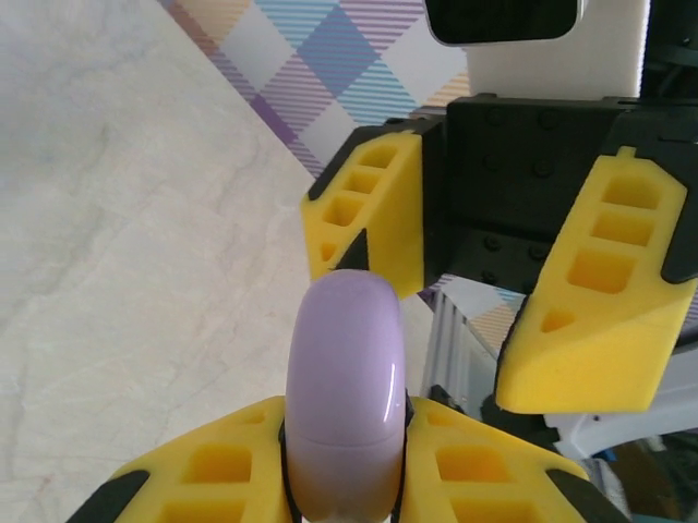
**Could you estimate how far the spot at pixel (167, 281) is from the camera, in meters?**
It's 0.359 meters away.

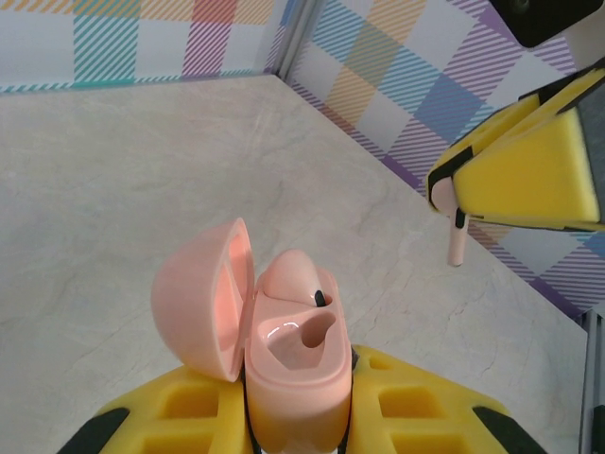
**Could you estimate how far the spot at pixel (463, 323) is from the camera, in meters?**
It's 0.462 meters away.

